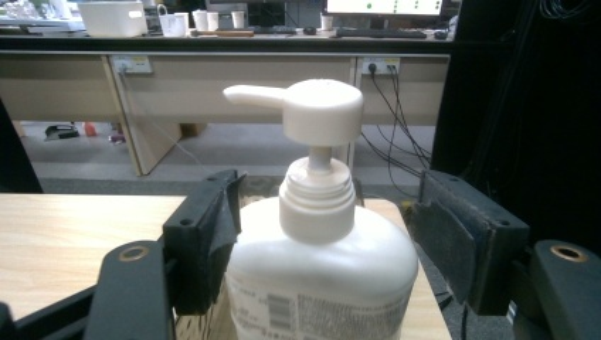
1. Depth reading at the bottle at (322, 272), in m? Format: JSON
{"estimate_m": 0.13}
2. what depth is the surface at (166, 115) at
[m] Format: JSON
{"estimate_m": 1.62}
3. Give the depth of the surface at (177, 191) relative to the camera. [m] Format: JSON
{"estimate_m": 1.65}
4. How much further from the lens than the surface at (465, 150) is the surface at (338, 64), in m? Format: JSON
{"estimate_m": 0.25}
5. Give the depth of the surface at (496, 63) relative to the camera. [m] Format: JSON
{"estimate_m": 1.04}
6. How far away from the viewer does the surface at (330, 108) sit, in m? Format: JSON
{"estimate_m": 0.11}
